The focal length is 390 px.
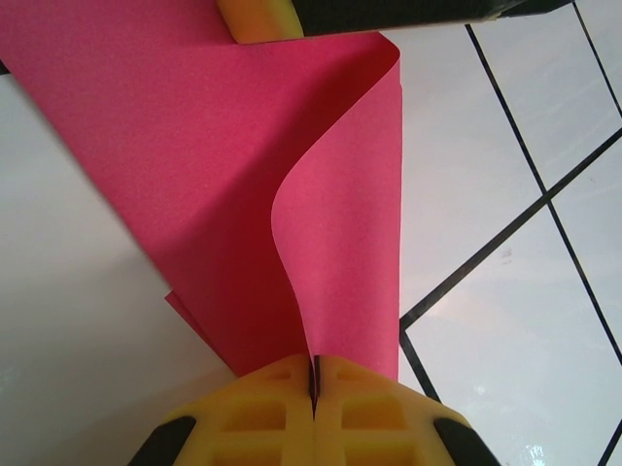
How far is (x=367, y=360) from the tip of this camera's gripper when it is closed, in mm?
19

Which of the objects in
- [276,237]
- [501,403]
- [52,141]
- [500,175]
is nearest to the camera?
[52,141]

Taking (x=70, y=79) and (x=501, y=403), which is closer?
(x=70, y=79)

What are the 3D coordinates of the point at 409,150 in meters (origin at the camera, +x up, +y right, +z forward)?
(0.028, 0.034, 0.130)

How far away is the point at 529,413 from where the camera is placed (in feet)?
0.450

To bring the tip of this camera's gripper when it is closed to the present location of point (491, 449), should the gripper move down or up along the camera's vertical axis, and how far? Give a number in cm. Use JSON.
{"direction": "down", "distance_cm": 3.6}

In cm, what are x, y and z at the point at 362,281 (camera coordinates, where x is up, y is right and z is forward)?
(-1.3, 1.5, 10.9)

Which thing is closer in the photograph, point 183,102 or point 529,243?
point 183,102

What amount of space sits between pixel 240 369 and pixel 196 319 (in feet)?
0.052

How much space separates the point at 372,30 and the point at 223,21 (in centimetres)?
5.3

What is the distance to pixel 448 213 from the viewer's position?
0.438 feet

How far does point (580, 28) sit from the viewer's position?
20.5 cm

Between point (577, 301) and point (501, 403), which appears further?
point (577, 301)

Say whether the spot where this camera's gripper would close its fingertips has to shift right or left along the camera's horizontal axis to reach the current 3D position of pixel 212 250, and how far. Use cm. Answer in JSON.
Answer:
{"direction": "left", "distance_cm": 2.5}

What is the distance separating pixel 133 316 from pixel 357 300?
0.057 m

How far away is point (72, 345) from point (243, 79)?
7.7 centimetres

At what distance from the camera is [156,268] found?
8.6 centimetres

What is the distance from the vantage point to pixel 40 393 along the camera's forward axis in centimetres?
7.3

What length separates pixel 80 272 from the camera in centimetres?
7.9

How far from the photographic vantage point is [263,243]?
9.9cm

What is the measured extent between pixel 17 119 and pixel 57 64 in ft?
0.050

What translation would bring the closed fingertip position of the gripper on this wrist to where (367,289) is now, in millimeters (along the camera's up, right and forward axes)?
(19, 15, 16)

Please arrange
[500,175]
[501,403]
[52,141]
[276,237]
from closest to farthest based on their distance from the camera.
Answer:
[52,141]
[276,237]
[501,403]
[500,175]

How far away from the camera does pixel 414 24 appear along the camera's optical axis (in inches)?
2.56

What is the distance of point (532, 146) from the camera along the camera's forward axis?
0.541 feet

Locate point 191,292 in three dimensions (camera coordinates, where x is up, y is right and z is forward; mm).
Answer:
(-13, -27, 89)

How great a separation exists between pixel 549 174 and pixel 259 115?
135 mm
